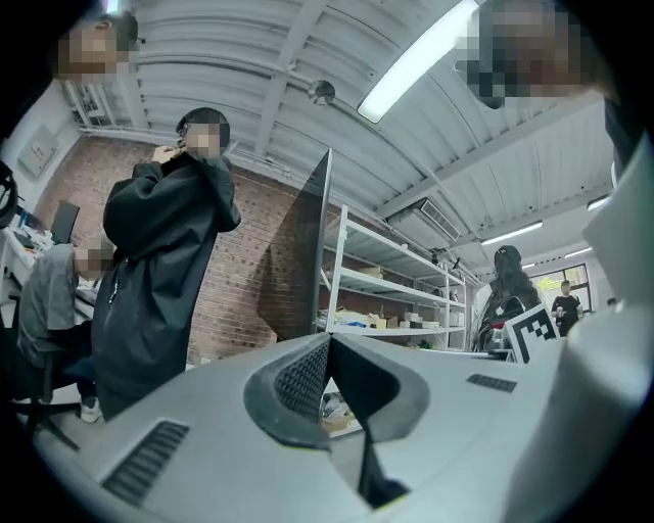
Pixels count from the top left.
**Question:** Compute the depth of the surface at [411, 184] in camera coordinates.
**Answer:** 6.3 ft

**Question:** Is it the case that the surface at [424, 341] is closer to the camera than the surface at [228, 248]?
**Answer:** no

**Question:** What distance separates the surface at [437, 163] from the surface at [238, 305]?
**Answer:** 8.9 ft

**Question:** depth of the surface at [320, 191]
**Answer:** 1.6 ft

**Question:** In three-dimensional space, how far apart are the surface at [228, 248] and the surface at [411, 184]?
**Answer:** 7.9 ft

**Question:** What's the z-distance of the surface at [308, 139] from the camera?
**Answer:** 5.0 ft

